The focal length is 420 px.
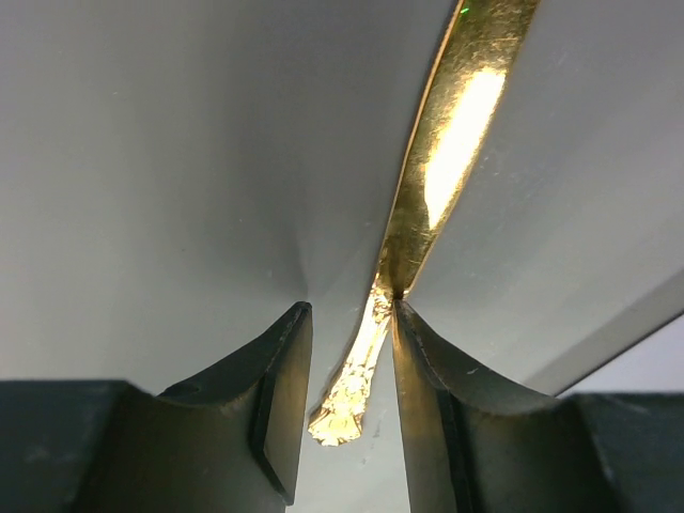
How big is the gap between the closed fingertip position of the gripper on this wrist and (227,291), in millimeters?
47

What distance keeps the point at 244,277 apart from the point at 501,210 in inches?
3.56

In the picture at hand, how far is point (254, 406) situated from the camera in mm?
67

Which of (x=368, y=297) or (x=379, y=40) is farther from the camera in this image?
(x=368, y=297)

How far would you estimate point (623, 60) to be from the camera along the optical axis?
101 mm

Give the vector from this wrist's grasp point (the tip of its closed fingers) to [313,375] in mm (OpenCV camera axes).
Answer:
(-16, 33, 35)

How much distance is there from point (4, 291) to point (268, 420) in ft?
0.492

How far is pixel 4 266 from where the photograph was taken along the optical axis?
0.153m

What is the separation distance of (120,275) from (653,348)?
203mm

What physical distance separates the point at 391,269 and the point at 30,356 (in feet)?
0.556

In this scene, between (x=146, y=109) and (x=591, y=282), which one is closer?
(x=146, y=109)

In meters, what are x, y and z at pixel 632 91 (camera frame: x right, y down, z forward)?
(0.073, -0.042, 0.106)

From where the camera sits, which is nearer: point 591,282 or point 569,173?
point 569,173

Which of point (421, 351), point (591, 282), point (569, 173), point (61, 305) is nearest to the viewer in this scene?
point (421, 351)

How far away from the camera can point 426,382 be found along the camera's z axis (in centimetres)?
7.8

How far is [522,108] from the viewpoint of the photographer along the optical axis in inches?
4.31

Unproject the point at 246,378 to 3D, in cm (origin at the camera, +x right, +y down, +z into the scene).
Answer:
(-1.9, 2.3, 7.9)

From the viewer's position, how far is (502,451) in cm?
4.6

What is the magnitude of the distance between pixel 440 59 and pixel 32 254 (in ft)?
0.501

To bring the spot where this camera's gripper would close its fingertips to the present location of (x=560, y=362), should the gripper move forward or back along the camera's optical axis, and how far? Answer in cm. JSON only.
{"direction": "forward", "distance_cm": 2.2}

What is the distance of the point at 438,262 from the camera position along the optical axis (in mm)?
142

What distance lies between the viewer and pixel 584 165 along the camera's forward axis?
11.8 cm

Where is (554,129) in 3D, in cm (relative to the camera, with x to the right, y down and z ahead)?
(5.6, -3.5, 11.3)

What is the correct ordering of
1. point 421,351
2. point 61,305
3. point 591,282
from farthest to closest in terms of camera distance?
1. point 61,305
2. point 591,282
3. point 421,351

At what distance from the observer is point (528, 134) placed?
4.48 inches

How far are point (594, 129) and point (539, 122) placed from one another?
0.016 metres

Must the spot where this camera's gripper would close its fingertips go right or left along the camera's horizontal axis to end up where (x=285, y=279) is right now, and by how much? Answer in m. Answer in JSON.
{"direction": "left", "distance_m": 0.023}
